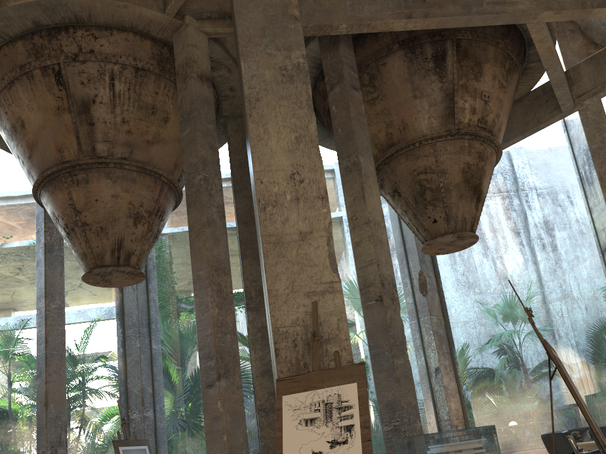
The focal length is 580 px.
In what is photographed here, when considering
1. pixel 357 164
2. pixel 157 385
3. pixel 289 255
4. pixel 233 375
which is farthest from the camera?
pixel 157 385

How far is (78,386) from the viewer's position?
3549 cm

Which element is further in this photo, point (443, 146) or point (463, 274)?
point (463, 274)

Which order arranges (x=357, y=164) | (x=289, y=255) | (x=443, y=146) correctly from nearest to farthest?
1. (x=289, y=255)
2. (x=357, y=164)
3. (x=443, y=146)

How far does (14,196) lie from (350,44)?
41365mm

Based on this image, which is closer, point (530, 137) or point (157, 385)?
point (530, 137)

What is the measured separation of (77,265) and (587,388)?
43.1 m

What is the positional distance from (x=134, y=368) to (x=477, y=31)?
746cm

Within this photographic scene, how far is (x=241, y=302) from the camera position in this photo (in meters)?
43.4

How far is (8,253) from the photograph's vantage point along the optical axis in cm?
4207

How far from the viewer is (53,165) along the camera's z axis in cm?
751

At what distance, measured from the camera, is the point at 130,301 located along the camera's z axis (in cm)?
1030

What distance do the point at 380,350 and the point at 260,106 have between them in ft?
9.16

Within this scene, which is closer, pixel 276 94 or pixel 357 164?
pixel 276 94

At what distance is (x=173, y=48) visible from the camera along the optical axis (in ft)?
26.0

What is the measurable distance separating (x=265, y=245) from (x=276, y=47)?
2.01 meters

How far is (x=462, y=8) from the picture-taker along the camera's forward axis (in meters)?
7.18

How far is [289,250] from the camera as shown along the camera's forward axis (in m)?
4.89

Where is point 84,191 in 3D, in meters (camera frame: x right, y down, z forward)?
(-2.77, -0.44, 7.46)

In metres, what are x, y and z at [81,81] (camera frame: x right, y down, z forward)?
(-2.71, -1.76, 7.40)

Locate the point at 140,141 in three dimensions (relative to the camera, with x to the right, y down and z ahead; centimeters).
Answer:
(-210, -108, 767)

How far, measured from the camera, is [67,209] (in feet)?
24.8

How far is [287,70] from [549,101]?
5.78 metres
